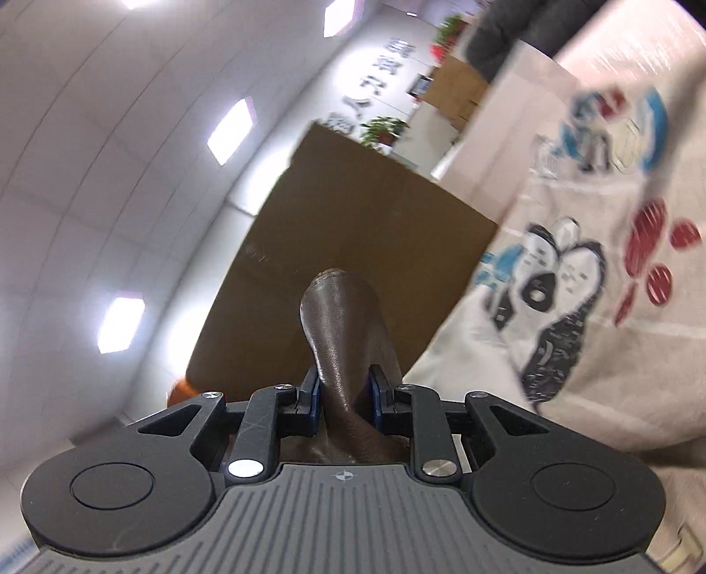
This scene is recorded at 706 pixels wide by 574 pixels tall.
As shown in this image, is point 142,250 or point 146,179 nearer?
point 146,179

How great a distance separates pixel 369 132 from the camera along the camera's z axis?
360.1 cm

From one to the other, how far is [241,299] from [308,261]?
3.93 inches

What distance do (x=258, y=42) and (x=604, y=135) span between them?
321.2 centimetres

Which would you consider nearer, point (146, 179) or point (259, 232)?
point (259, 232)

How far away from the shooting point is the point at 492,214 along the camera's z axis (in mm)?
379

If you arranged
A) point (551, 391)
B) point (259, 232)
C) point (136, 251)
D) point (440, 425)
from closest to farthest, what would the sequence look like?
point (440, 425)
point (551, 391)
point (259, 232)
point (136, 251)

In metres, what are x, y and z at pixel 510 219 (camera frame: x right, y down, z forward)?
(0.177, -0.079, 0.313)

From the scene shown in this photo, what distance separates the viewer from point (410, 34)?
12.709 feet

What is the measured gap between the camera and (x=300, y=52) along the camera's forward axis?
3062mm

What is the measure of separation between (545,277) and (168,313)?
4308mm

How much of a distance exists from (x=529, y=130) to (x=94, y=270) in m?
2.852

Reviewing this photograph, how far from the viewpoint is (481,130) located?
0.364 m

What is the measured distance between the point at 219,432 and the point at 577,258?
228 millimetres

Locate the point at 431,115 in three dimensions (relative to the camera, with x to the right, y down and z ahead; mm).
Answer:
(794, -1633, 2620)

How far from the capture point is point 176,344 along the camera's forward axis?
3.769m

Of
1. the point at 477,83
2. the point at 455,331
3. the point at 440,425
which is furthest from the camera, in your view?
the point at 477,83

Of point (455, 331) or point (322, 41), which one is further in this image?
point (322, 41)

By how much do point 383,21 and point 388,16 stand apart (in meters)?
0.179

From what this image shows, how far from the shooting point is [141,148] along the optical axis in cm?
190.2

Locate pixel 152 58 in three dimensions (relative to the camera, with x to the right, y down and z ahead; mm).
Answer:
(-1208, -1481, 1397)

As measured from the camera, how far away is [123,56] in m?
1.182

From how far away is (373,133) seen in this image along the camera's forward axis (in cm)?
353.1
